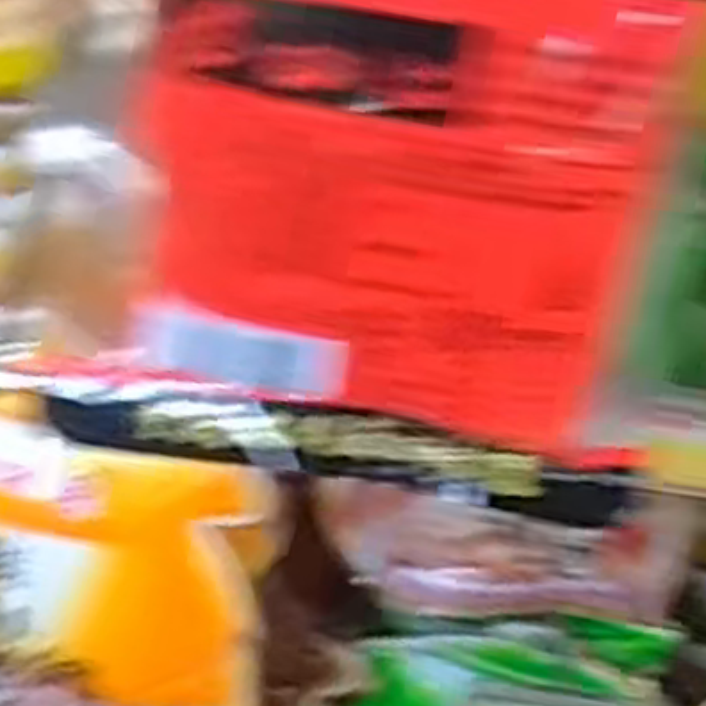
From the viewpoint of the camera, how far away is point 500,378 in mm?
250

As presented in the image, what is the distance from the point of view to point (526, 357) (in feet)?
0.810

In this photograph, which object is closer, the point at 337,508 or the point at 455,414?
the point at 455,414

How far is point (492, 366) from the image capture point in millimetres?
248

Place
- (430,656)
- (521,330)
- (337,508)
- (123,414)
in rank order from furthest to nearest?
1. (430,656)
2. (337,508)
3. (123,414)
4. (521,330)

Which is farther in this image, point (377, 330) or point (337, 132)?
point (377, 330)

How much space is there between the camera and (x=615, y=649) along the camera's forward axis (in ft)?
1.939

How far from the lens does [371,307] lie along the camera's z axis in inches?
9.46

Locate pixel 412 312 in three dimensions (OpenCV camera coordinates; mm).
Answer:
(11, -8, 241)

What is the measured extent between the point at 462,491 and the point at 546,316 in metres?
0.050

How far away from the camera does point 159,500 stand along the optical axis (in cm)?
38.4

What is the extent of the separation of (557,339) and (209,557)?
0.619 feet

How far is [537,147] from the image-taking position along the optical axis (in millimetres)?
219

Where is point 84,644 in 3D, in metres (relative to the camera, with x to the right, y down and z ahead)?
(-0.085, 0.093, 0.404)

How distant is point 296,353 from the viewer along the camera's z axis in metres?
0.248

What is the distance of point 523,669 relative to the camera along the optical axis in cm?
55.2

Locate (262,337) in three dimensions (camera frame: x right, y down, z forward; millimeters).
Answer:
(-18, -3, 247)

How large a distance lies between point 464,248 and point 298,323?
3.6 cm

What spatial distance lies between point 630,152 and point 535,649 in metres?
0.365

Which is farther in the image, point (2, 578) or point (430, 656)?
point (430, 656)

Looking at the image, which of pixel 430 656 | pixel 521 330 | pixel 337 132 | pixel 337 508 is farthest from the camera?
pixel 430 656

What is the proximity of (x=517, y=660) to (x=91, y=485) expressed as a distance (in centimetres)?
24.5
